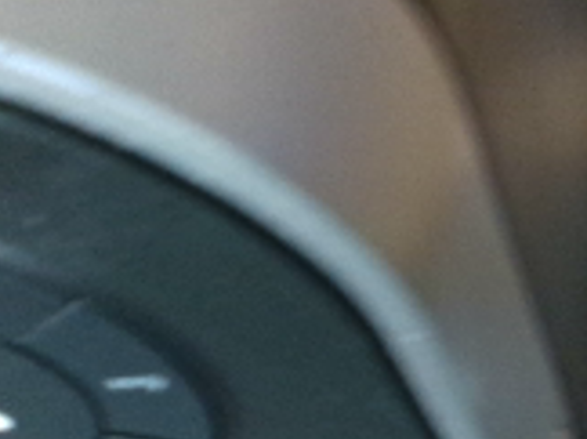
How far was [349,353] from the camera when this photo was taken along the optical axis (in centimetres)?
11.3

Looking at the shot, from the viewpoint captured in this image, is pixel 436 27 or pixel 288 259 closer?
pixel 288 259

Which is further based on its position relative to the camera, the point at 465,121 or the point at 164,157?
the point at 465,121

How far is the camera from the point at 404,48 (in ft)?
0.380

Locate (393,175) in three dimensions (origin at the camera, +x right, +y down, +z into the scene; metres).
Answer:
(0.010, -0.004, 0.109)

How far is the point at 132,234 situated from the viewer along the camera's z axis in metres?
0.100

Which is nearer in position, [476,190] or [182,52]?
[182,52]

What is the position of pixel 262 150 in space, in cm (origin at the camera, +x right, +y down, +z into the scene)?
(-0.3, -0.6, 9.5)

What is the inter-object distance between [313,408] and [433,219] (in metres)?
0.026

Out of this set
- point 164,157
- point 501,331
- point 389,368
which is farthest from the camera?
point 501,331

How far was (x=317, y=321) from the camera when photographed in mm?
109

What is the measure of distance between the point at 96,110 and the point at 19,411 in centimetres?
5.4

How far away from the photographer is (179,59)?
93 millimetres

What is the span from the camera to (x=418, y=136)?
11.5 centimetres

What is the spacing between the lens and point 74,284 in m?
0.108

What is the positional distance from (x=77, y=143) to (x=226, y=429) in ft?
0.162

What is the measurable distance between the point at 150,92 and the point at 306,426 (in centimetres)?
5.1

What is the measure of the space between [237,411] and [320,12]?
0.153 feet

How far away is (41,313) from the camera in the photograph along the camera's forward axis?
112mm

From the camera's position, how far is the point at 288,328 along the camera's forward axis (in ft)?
0.362

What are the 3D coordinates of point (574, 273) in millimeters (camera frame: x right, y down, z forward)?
(50, 10, 194)

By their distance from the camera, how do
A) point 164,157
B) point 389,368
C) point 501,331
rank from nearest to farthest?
point 164,157
point 389,368
point 501,331
